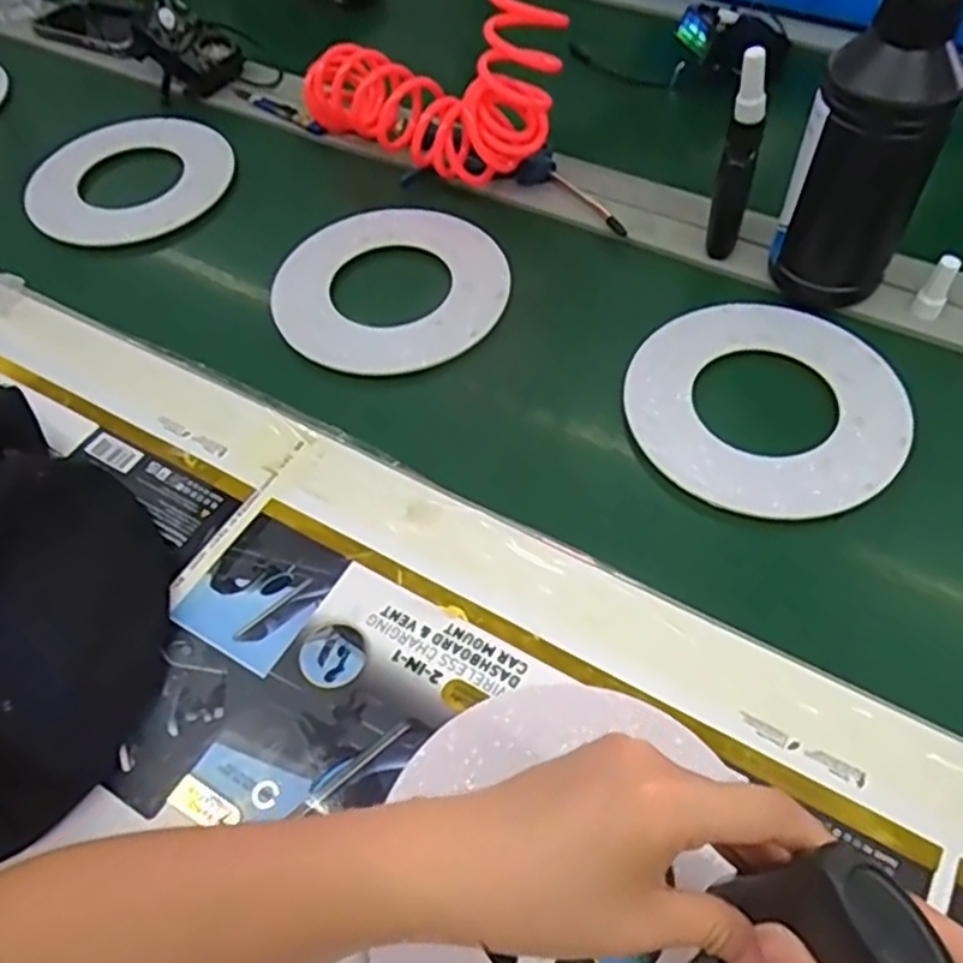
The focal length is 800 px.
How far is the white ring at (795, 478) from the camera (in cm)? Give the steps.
Endpoints: (623, 407), (912, 407)
Physical span: about 20.8 cm
Span in the image = 912 - 623 = 289 px
Depth = focal length * physical span / span in the image = 800 * 20.8 / 289 = 57.6 cm
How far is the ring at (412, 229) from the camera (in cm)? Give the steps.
Endpoints: (270, 291), (510, 291)
Physical span: about 19.8 cm
Span in the image = 510 - 270 = 240 px
Depth = focal length * physical span / span in the image = 800 * 19.8 / 240 = 66.0 cm
